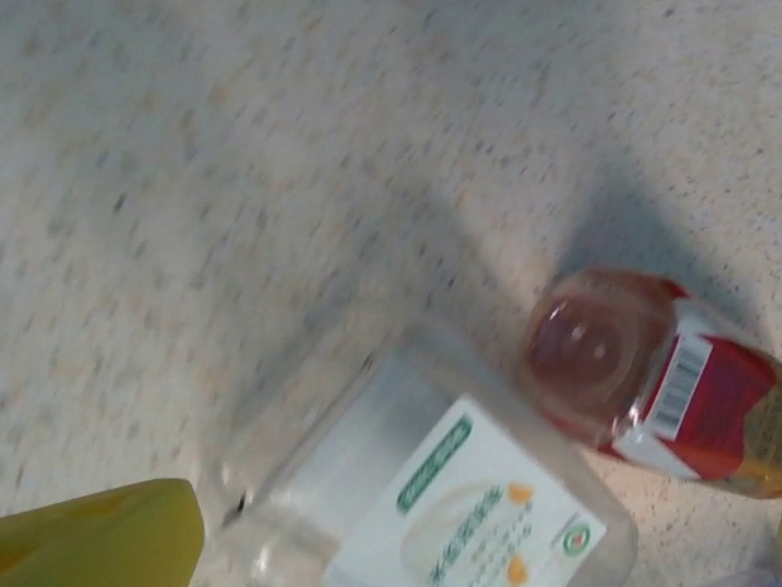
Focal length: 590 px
The approach depth from the fingertips to the red-labelled bottle located at (676, 398) is about 92 mm.
